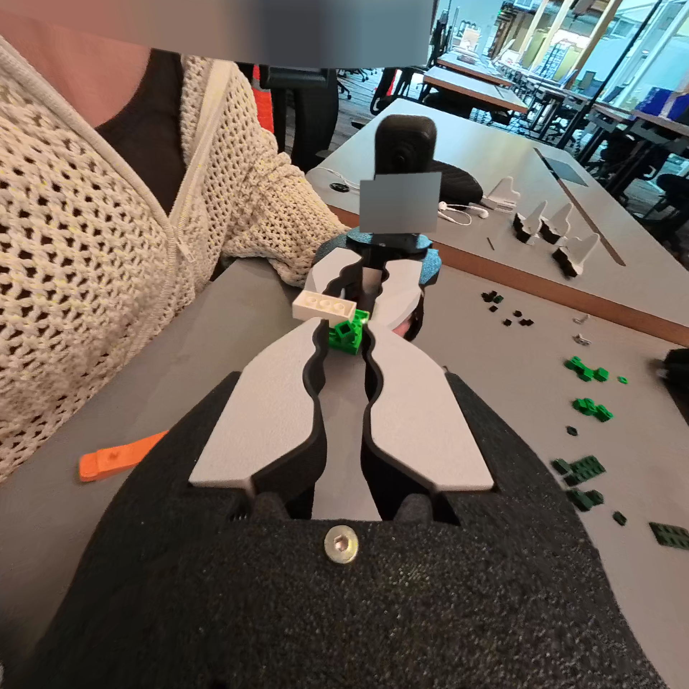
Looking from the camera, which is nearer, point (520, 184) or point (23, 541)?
point (23, 541)

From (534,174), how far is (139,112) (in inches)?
39.36

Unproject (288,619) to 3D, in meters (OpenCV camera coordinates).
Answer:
(-0.008, 0.039, 0.041)

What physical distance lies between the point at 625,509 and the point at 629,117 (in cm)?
422.6

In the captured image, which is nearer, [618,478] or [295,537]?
[295,537]

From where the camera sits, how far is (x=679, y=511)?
25.8cm

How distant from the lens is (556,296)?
1.454 ft

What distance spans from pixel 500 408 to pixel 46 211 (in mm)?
362

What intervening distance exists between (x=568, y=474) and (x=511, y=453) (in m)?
0.26

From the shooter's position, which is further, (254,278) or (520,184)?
(520,184)

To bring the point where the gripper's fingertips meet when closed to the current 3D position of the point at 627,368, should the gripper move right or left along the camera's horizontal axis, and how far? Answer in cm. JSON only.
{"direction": "right", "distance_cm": 37.1}

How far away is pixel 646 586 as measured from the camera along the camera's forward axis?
213 mm

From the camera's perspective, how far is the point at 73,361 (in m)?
0.17

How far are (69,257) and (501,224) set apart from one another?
60.3 cm

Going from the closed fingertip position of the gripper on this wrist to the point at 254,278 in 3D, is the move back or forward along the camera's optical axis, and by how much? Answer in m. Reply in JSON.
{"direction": "forward", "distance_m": 0.201}

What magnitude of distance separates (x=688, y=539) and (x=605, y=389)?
0.15 m

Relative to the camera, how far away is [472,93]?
1971 mm

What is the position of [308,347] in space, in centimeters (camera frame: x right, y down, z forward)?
(-1.3, 0.1, 10.5)

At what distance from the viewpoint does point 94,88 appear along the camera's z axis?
0.18 metres

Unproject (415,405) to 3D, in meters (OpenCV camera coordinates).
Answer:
(0.020, 0.017, 0.082)

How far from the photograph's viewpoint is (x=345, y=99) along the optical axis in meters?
3.70

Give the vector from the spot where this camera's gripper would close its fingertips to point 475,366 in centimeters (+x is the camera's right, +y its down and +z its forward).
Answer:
(14.6, 3.5, 18.1)

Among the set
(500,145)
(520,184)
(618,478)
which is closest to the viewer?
(618,478)

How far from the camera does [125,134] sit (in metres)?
0.21

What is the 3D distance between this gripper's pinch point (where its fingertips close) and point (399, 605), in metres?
0.11

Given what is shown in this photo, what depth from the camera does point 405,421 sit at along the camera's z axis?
0.08 metres

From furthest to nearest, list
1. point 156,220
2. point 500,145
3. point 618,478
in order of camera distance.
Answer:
point 500,145 → point 618,478 → point 156,220
